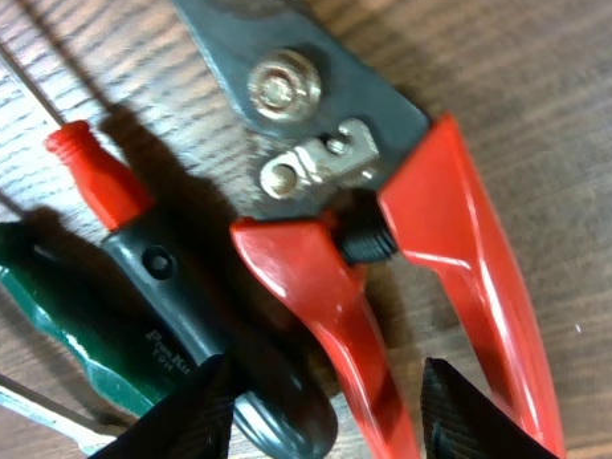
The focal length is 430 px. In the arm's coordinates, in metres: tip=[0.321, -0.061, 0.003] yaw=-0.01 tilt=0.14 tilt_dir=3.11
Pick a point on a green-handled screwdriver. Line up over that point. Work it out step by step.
Green-handled screwdriver: at (135, 368)
Spot straight below the gripper: (327, 370)
Offset right in the picture ≈ -0.049 m
Offset up in the picture ≈ -0.008 m
Picture right, in the arm's axes = (cos(yaw), sin(yaw)) = (cos(-0.01), sin(-0.01)) = (1.000, -0.010)
Picture up, in the arm's axes = (-sin(yaw), cos(yaw)) = (0.010, 1.000)
Move = offset right × picture right + offset up × picture up = -0.049 × (1.000, -0.010) + (-0.008) × (0.010, 1.000) = (-0.049, -0.008) m
New position = tip + move = (0.321, -0.061) + (-0.049, -0.008) = (0.272, -0.069) m
Length of the move = √((-0.049)² + (-0.008)²) = 0.050 m
Lined up before moving (within 0.02 m)? 0.050 ≥ 0.02, so no
